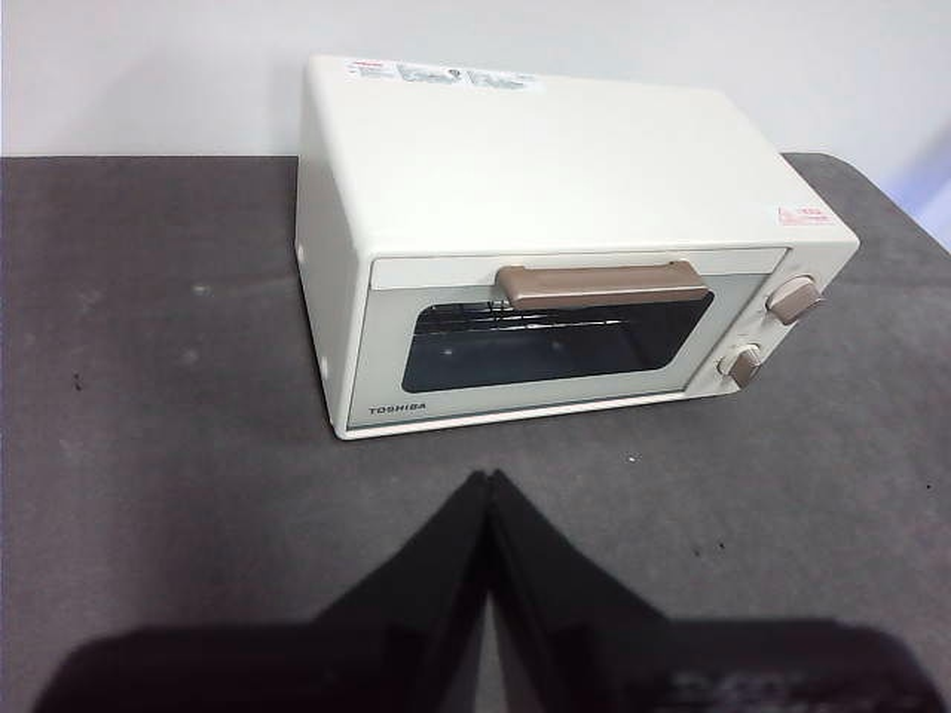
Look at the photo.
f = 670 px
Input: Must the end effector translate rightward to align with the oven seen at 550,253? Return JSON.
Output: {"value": true}
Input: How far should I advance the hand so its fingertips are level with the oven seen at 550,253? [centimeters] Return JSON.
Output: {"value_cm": 28.2}
